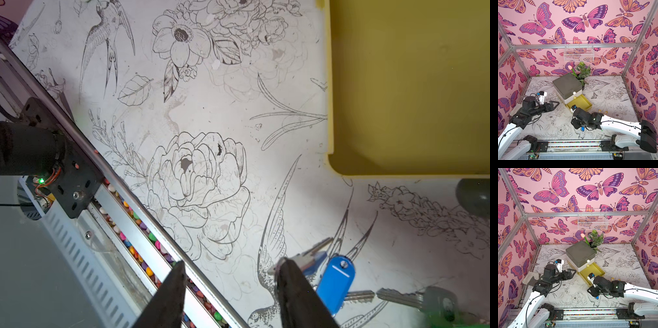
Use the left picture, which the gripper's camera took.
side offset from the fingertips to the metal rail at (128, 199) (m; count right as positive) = -0.136
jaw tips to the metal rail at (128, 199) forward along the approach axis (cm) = 16.0
